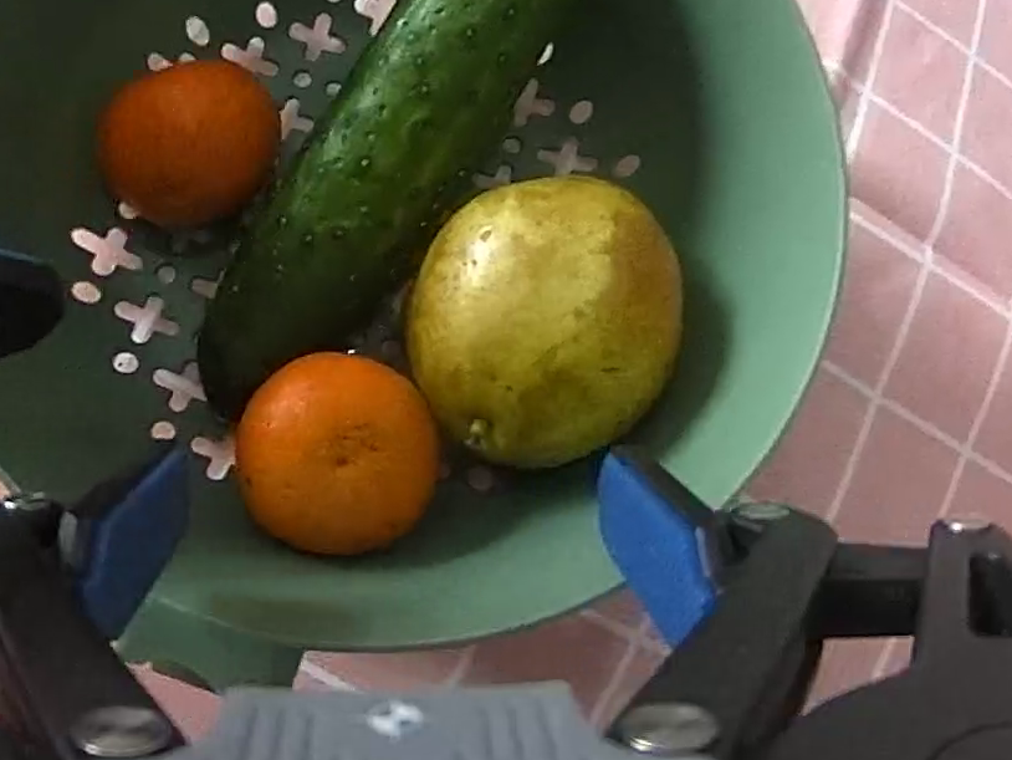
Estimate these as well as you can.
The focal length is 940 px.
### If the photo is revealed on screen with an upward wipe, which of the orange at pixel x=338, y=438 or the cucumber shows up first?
the orange

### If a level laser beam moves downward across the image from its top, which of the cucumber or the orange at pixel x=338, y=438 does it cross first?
the cucumber

